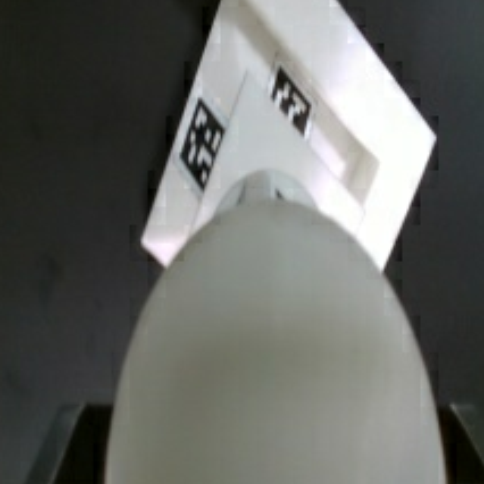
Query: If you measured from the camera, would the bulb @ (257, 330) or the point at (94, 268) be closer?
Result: Going with the bulb @ (257, 330).
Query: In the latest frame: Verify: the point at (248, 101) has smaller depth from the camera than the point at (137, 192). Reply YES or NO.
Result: YES
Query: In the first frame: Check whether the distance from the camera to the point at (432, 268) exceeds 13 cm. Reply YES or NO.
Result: YES
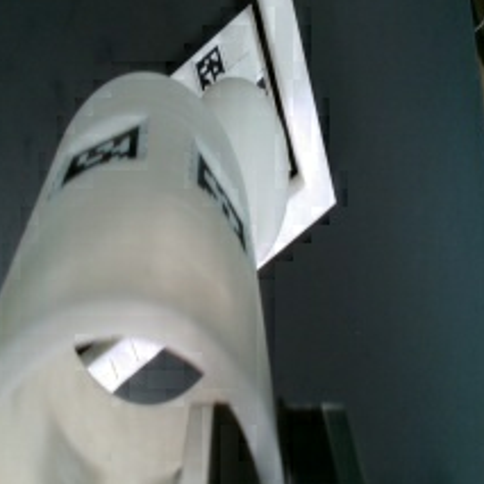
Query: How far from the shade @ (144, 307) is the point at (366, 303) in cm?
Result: Estimated: 31.9 cm.
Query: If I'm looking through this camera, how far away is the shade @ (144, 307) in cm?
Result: I'd estimate 6.4 cm.
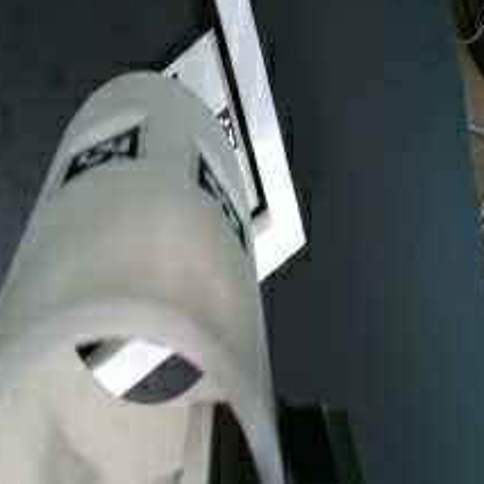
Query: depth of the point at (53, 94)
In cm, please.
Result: Maybe 27.5 cm.
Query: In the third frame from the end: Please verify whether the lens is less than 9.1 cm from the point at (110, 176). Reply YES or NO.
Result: NO
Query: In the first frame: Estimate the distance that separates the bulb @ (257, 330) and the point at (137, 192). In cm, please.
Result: Around 14.8 cm, point to point.
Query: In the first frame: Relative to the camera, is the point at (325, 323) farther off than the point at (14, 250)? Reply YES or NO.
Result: NO
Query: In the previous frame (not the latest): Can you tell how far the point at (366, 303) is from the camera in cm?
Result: Somewhere near 35.0 cm.
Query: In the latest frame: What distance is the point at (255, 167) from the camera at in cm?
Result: Its depth is about 28.6 cm.
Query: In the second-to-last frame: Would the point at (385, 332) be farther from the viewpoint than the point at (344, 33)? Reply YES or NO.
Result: YES
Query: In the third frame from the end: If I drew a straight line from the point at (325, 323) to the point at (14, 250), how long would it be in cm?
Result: I'd say 19.2 cm.
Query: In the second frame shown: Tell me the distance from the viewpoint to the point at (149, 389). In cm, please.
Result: Looks like 34.9 cm.
